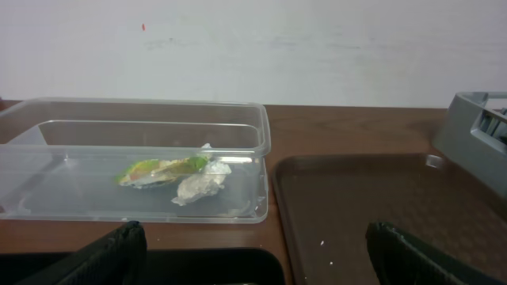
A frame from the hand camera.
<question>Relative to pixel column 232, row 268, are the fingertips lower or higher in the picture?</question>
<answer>higher</answer>
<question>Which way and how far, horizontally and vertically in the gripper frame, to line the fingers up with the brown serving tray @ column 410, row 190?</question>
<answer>right by 22.2 cm, then down by 14.9 cm</answer>
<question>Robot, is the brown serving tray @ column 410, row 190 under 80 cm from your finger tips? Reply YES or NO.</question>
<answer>YES</answer>
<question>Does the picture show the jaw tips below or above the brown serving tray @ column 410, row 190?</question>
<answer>below</answer>
